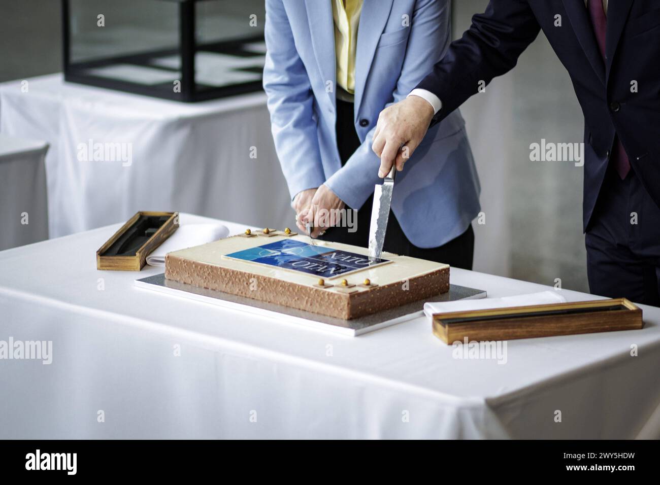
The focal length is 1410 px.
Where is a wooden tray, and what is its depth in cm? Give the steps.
Pixel: (537, 320)
Opposite edges: (434, 328), (640, 314)
Span in the image = sqrt((640 - 434)**2 + (328 - 314)**2) = 206 px
Physical span ~ 36.1 cm
Depth = focal length * physical span / span in the image = 1410 * 36.1 / 206 = 247.1 cm
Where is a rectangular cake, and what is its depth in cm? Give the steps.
Pixel: (307, 273)
Opposite edges: (165, 259), (448, 287)
Span in the image = sqrt((448 - 165)**2 + (287 - 259)**2) = 284 px
Physical span ~ 53.0 cm
Depth = focal length * physical span / span in the image = 1410 * 53.0 / 284 = 263.1 cm
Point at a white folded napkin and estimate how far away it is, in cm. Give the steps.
Pixel: (494, 302)
Opposite edges: (424, 309), (565, 298)
Span in the image = sqrt((565 - 424)**2 + (309 - 298)**2) = 141 px
Physical span ~ 25.4 cm
Depth = focal length * physical span / span in the image = 1410 * 25.4 / 141 = 254.0 cm
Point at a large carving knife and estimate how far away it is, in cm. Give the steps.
Pixel: (381, 214)
Opposite edges: (372, 257), (393, 165)
Span in the image = sqrt((393 - 372)**2 + (257 - 165)**2) = 94 px
Physical span ~ 18.0 cm
Depth = focal length * physical span / span in the image = 1410 * 18.0 / 94 = 270.0 cm
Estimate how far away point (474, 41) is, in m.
2.910
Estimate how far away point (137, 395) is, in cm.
258.3
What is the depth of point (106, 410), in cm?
262.3
